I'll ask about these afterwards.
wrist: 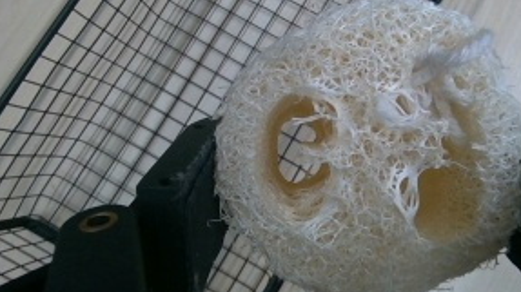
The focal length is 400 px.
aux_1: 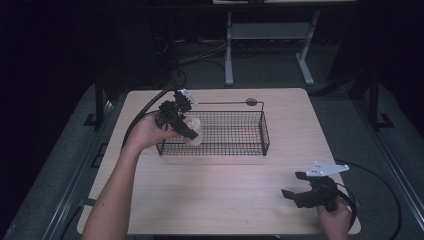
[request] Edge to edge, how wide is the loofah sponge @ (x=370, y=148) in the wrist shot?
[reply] Roughly 0.062 metres.
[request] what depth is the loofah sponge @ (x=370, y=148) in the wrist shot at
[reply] Roughly 0.075 metres.
